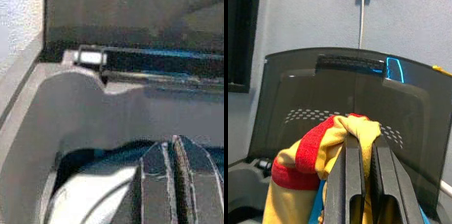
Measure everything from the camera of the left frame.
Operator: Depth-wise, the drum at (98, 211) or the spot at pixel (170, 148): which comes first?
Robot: The spot at pixel (170, 148) is nearer the lens.
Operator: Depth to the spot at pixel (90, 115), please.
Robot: It's 39.3 cm away.
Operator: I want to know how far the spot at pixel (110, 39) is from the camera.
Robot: The spot at pixel (110, 39) sits about 40.8 cm away.
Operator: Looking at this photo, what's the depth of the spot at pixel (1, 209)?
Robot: 21.8 cm.
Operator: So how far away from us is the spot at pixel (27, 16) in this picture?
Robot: It's roughly 56.7 cm from the lens.
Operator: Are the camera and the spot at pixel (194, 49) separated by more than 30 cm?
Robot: yes
